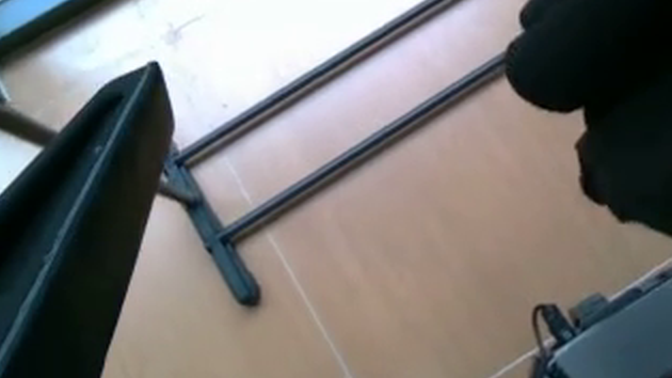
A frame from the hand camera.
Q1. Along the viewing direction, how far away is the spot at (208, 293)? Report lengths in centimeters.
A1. 125.3

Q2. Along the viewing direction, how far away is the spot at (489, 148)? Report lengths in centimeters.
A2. 123.8

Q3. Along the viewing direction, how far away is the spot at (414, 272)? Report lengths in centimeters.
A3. 121.9

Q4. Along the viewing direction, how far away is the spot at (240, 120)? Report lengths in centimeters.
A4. 127.3

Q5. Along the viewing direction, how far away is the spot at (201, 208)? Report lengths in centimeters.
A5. 124.2

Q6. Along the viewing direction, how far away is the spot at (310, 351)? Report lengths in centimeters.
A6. 121.9

